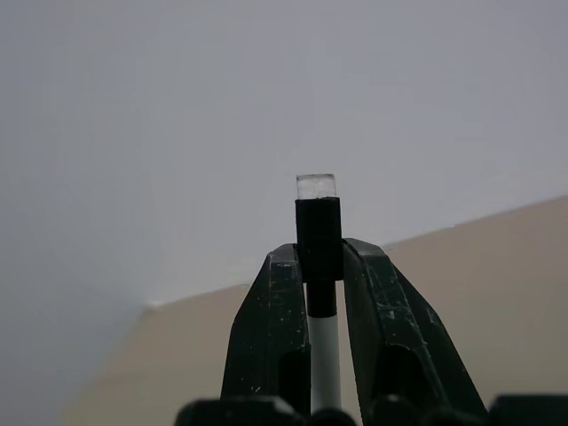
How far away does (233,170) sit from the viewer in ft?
1.87

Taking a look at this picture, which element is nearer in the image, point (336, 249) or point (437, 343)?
point (437, 343)

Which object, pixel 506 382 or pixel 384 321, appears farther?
pixel 506 382

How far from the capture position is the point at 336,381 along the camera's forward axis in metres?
0.11

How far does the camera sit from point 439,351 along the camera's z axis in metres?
0.06

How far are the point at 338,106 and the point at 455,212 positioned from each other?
250 millimetres

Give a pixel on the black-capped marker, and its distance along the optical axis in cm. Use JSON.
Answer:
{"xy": [319, 265], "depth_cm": 9.9}

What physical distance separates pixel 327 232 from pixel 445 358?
4.7 centimetres

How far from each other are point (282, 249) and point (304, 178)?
0.02 metres

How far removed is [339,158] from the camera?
54.3 centimetres

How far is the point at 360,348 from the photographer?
0.07 m

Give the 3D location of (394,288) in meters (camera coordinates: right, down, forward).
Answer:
(0.023, 0.015, 0.072)

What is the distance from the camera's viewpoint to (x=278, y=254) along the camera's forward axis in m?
0.09

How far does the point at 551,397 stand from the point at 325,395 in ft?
0.22

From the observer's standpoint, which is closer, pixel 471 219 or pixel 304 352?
pixel 304 352

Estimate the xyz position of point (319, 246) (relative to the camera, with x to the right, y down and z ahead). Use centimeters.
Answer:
(1.0, 0.9, 9.9)

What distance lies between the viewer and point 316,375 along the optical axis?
0.10 metres

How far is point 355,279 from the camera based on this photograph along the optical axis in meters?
0.08
